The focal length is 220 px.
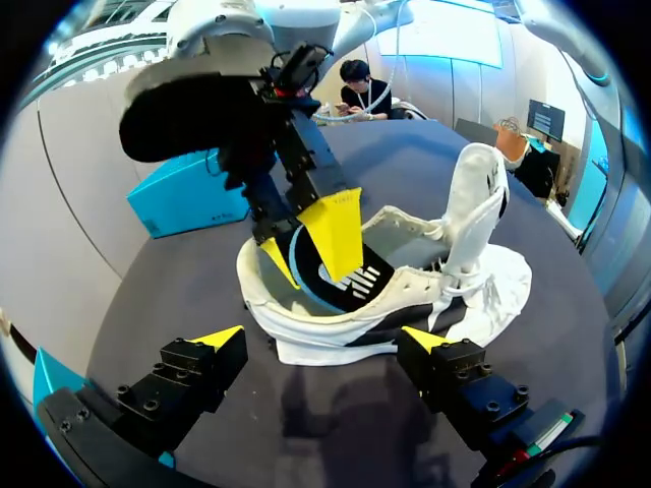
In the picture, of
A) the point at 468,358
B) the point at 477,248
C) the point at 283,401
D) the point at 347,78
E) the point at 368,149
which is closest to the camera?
the point at 468,358

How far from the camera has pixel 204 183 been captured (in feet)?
1.092

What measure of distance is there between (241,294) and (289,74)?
256 millimetres

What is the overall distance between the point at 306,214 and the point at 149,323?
1.132 ft

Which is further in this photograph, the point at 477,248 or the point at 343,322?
the point at 343,322

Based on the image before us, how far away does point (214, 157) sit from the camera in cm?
29.9

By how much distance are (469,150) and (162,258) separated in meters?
0.514

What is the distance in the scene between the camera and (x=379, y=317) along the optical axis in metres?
0.124

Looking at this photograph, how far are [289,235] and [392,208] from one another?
0.074 metres

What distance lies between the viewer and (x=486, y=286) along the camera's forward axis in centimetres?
13.2

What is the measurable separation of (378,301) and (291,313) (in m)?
0.059

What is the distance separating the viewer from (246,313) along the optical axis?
0.799ft

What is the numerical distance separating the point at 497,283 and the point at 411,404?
12.7cm

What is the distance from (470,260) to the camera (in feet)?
0.341

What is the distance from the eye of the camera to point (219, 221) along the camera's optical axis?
0.395 meters

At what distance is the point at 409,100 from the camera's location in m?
1.522

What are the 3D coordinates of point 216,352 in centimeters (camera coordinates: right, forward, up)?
(-4.2, 6.9, -4.0)

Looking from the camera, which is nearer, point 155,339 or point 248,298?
point 248,298

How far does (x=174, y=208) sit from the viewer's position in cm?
37.0

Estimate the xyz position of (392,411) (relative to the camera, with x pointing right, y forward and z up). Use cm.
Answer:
(6.0, 14.2, -14.2)

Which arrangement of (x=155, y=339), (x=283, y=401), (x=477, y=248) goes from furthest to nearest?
(x=155, y=339) > (x=283, y=401) > (x=477, y=248)

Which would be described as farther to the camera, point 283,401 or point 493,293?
point 283,401

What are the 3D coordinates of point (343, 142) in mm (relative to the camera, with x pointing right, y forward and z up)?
(61, 622, 336)
